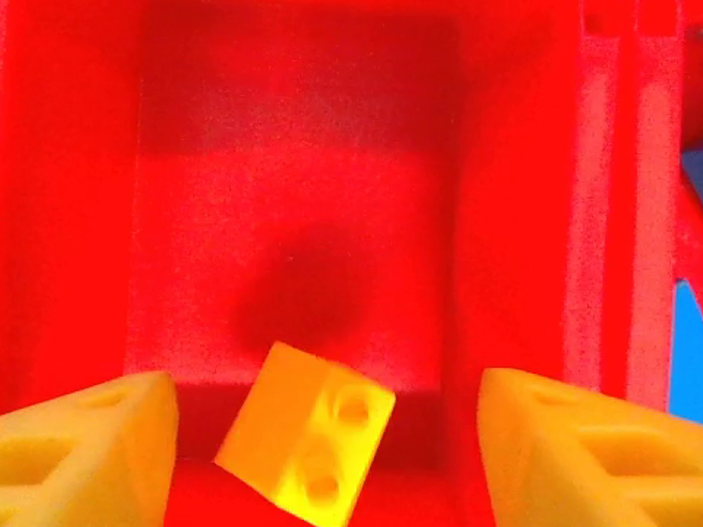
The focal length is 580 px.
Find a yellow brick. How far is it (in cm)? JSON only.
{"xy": [304, 435], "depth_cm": 12.3}
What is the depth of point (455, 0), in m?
0.156
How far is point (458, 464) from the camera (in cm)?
15.9
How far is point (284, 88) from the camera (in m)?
0.176
